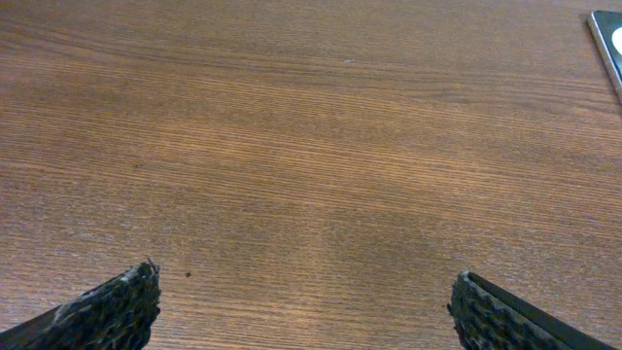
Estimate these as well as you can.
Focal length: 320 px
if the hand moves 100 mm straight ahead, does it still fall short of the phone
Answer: Yep
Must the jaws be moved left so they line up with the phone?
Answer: Nope
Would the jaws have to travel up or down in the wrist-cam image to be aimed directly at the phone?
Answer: up
